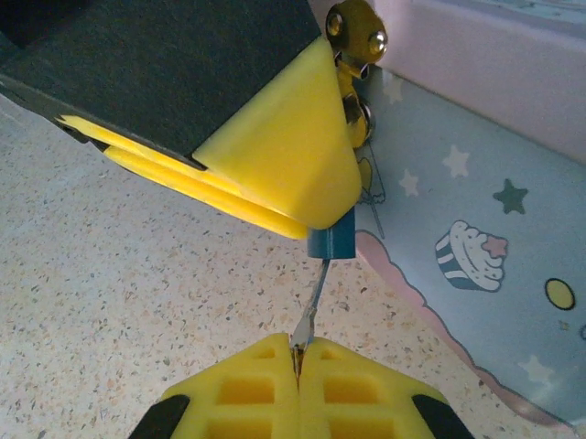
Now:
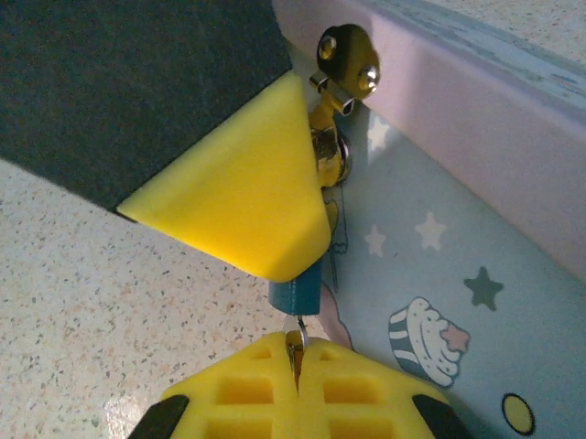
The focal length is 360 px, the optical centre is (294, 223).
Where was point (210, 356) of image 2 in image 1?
[259, 293]
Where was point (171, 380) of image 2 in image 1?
[228, 317]
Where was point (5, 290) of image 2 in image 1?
[65, 272]
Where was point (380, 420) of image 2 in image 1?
on the gripper
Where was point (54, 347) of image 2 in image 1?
[118, 309]
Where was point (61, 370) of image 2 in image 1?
[129, 326]
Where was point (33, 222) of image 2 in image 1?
[78, 213]
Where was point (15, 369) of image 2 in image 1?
[87, 331]
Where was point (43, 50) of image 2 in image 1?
moved
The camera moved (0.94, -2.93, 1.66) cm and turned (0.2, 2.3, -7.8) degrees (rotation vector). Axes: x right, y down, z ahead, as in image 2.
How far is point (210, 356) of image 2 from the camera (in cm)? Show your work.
Match in image 1: (259, 293)
Lens distortion: small
Without the rotation = (259, 293) rotated by (-0.2, -2.3, 7.8) degrees = (235, 288)
Disparity in y = 288 − 356 = -68 px
Pixels from centre = 288 − 223 = 65 px
Depth = (focal length × move down − pixels from centre × move ahead) ÷ disparity = (360 × (-2.93) − 65 × 1.66) ÷ (-68) = (-1054.8 − 107.9) ÷ (-68) = -1162.7 ÷ (-68) = 17.1 cm
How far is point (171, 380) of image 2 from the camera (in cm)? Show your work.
Match in image 1: (228, 317)
Lens distortion: small
Without the rotation = (228, 317) rotated by (-0.2, -2.3, 7.8) degrees = (201, 308)
Disparity in y = 308 − 380 = -72 px
Pixels from centre = 308 − 223 = 85 px
Depth = (focal length × move down − pixels from centre × move ahead) ÷ disparity = (360 × (-2.93) − 85 × 1.66) ÷ (-72) = (-1054.8 − 141.1) ÷ (-72) = -1195.9 ÷ (-72) = 16.6 cm
